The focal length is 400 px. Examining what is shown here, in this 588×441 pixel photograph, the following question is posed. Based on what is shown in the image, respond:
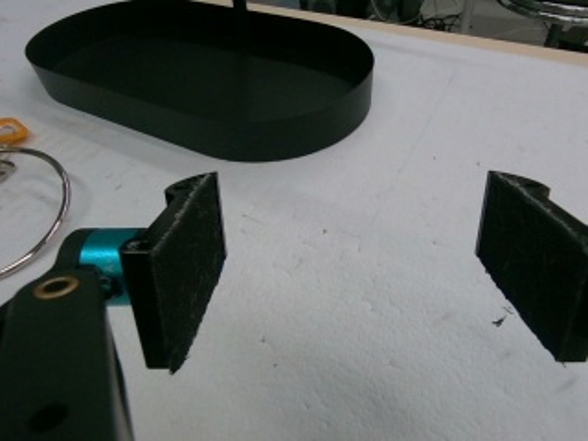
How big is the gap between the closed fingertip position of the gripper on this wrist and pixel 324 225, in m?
0.098

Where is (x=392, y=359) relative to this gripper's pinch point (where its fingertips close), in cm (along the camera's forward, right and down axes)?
(4.4, 2.3, 4.8)

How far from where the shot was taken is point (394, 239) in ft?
0.649

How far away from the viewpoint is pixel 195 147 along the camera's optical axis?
0.261 metres

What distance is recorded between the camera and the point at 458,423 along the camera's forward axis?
0.448 ft

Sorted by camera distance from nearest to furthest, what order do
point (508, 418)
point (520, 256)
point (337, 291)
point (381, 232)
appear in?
point (520, 256) → point (508, 418) → point (337, 291) → point (381, 232)

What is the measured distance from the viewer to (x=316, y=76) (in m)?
0.324

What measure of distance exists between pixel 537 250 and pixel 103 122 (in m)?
0.300

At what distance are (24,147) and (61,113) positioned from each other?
0.232 ft

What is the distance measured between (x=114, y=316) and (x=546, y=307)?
168mm

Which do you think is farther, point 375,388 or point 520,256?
point 375,388

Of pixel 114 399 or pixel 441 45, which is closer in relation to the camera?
pixel 114 399

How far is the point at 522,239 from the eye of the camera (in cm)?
8.6

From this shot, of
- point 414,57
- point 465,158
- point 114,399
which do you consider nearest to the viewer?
point 114,399

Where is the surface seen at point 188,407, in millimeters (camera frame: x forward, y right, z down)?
(151, -39, 69)

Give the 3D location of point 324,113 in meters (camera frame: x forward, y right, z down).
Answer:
(0.236, 0.018, -0.064)

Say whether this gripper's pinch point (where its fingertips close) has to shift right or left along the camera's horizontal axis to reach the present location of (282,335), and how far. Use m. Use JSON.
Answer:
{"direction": "left", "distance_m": 0.021}

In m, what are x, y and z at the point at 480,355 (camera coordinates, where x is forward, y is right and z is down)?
(0.152, 0.074, 0.053)

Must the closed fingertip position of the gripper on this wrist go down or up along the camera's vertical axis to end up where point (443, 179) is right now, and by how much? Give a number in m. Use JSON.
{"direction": "up", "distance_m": 0.030}

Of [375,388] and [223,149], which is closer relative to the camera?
[375,388]

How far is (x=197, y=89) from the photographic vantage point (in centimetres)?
32.5

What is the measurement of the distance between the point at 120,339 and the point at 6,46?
0.395m

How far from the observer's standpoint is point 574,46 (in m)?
1.599

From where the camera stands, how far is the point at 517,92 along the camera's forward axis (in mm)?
288

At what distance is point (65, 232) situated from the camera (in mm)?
222

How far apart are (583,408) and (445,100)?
0.218 m

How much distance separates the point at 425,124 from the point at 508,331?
15.6 cm
